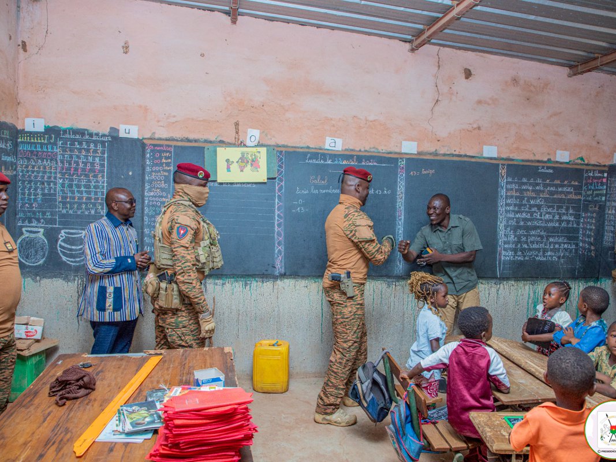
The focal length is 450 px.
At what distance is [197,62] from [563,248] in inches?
180

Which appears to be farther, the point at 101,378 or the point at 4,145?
the point at 4,145

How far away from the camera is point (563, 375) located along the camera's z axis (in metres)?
1.80

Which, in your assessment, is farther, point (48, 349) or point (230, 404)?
point (48, 349)

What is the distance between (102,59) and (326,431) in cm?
387

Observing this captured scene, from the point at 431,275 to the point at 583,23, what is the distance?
2.73 metres

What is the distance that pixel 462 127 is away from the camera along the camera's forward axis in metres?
4.97

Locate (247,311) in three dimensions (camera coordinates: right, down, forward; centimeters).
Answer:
(-62, 82, 462)

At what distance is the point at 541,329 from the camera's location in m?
3.32

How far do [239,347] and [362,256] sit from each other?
1.71 m

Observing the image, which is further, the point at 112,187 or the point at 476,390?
the point at 112,187

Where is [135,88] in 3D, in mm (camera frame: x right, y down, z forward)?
(-1638, -1358, 4340)

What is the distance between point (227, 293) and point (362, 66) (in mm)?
2748

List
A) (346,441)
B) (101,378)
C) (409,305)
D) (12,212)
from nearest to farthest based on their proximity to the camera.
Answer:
(101,378), (346,441), (12,212), (409,305)

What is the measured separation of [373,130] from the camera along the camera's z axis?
15.7ft

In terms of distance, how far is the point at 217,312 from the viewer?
4.57 meters

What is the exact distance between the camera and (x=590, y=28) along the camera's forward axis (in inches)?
165

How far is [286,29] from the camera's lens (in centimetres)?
456

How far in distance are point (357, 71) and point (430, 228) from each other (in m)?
1.82

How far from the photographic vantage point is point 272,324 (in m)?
4.67

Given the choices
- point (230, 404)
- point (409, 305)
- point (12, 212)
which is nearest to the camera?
point (230, 404)

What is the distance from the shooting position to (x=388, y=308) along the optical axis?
15.9 ft

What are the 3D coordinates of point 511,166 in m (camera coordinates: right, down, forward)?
(2.33, -0.74, 5.08)
